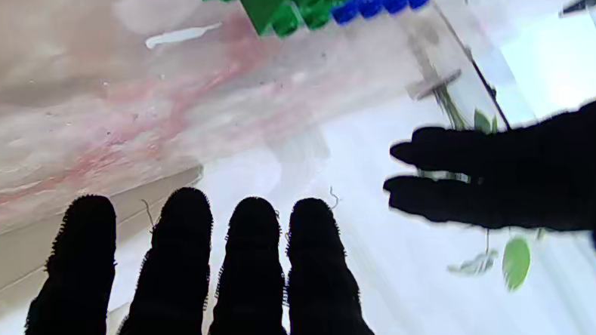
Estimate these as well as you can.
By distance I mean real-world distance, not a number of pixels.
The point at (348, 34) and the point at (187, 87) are 134 mm apart.
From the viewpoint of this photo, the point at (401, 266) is 732 mm away.
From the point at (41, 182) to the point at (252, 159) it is 364 mm.
